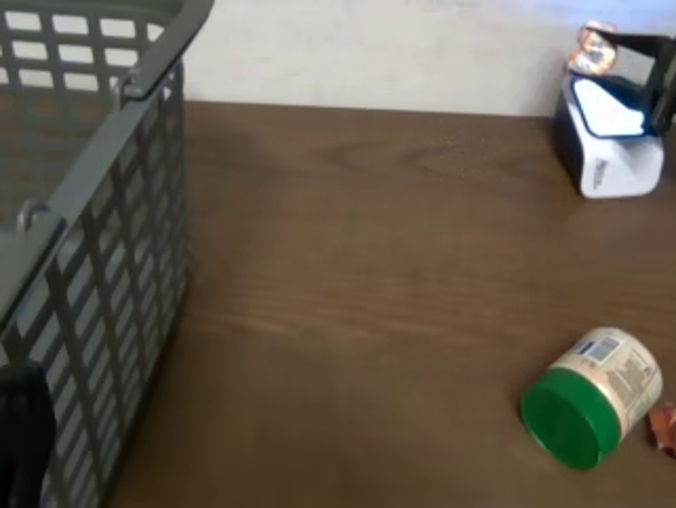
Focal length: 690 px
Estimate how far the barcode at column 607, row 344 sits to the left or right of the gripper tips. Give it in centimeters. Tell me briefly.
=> Approximately 17.0 centimeters right.
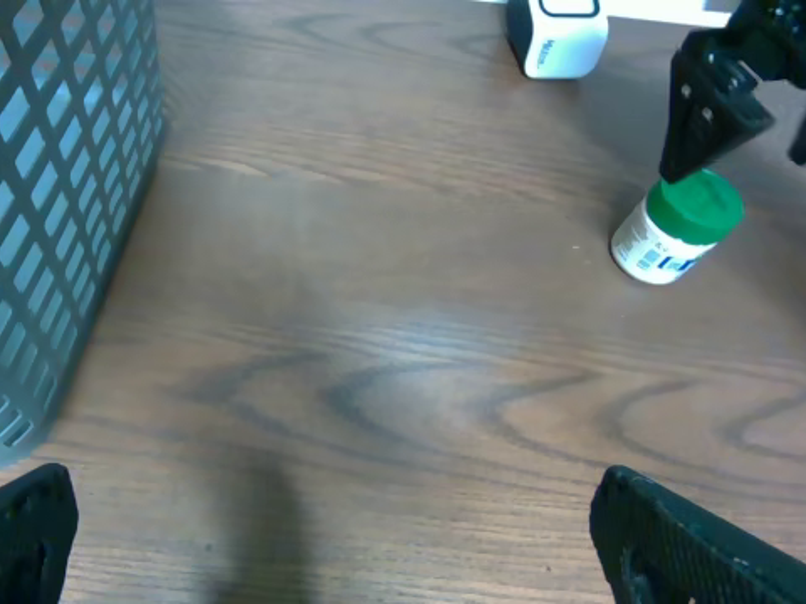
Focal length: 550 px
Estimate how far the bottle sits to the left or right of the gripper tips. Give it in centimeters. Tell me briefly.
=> Approximately 27.9 centimeters right.
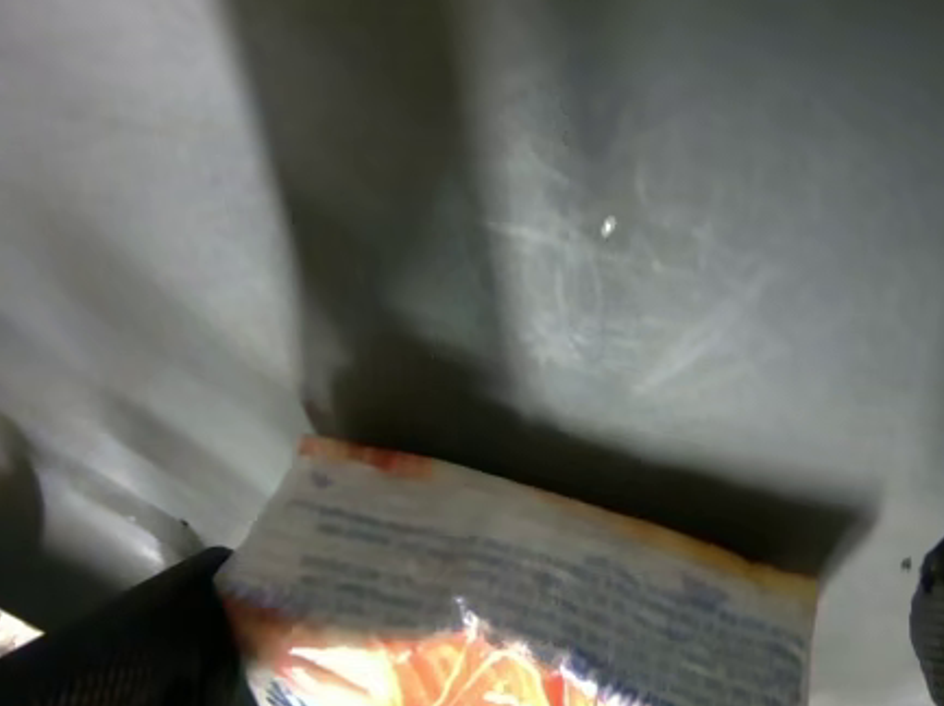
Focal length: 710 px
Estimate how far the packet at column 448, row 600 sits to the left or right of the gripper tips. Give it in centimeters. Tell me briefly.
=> Approximately 1.4 centimeters left.
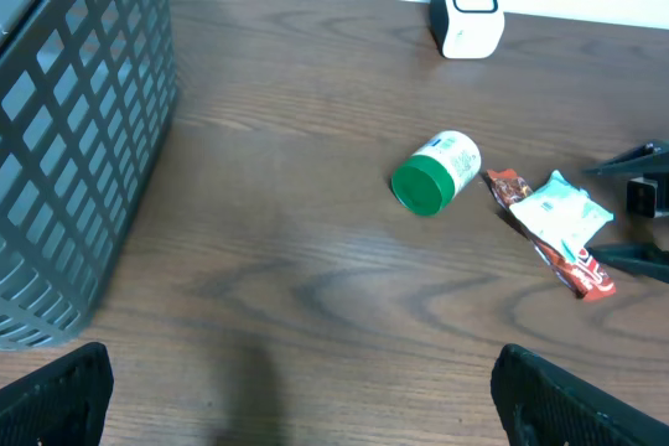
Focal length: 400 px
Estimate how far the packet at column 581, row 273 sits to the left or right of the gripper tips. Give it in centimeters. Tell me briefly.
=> Approximately 30.2 centimeters right.
